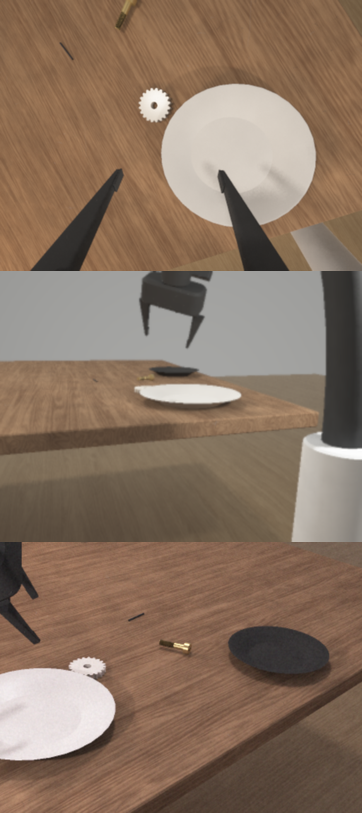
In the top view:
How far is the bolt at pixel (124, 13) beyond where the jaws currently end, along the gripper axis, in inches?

8.5 inches

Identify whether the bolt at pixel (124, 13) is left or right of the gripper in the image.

Left

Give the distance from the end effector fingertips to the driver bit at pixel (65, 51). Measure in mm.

327 millimetres

